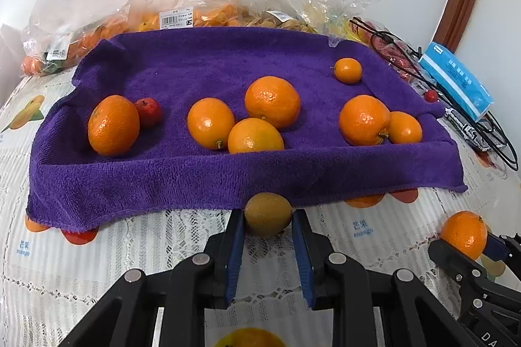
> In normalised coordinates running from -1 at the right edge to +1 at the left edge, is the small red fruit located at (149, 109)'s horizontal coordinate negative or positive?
positive
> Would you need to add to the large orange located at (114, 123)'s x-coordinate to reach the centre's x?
yes
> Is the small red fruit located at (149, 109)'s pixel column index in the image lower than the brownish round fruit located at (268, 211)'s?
yes
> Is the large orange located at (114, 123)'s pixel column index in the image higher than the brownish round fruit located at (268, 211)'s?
no
